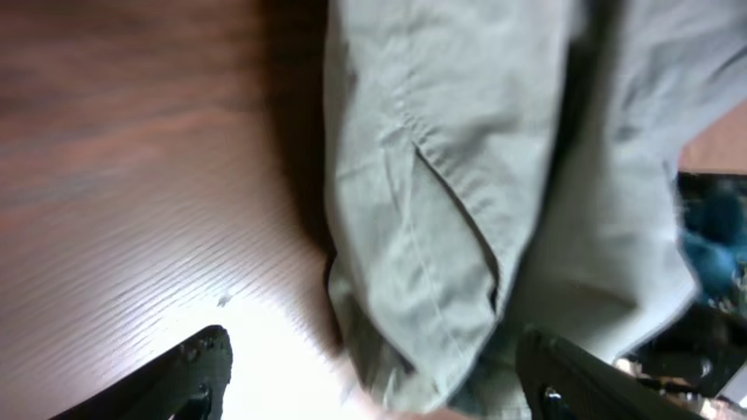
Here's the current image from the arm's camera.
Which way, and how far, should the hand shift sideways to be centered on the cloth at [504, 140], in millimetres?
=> Right: 78 millimetres.
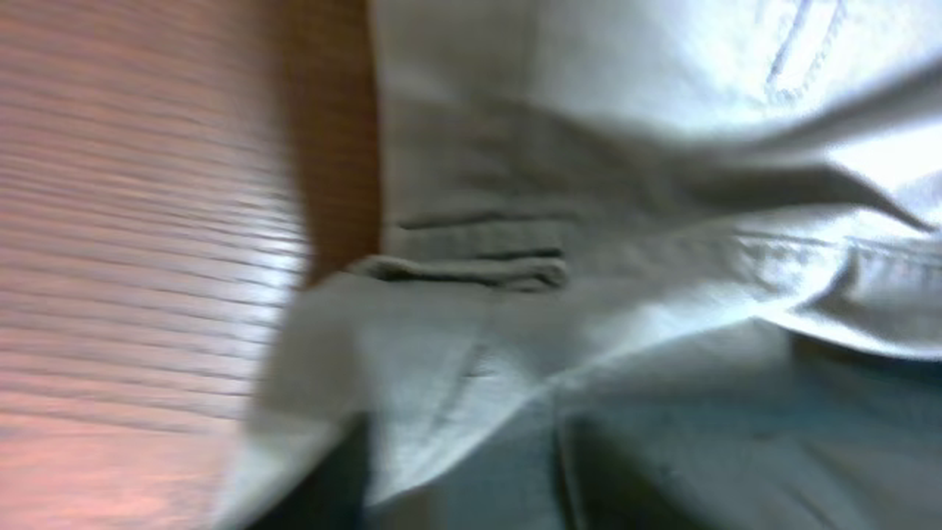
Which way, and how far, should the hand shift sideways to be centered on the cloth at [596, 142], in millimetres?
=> Right: 35 millimetres.
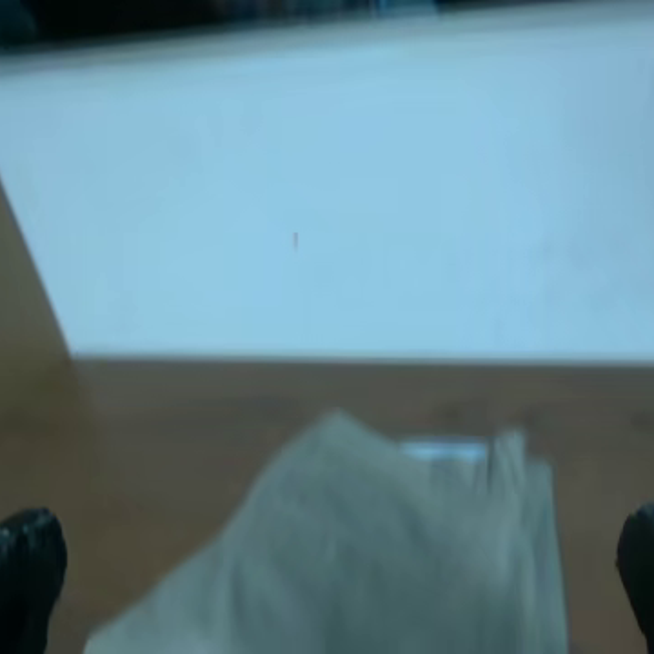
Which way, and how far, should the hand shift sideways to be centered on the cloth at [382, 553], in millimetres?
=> Right: 29 millimetres.
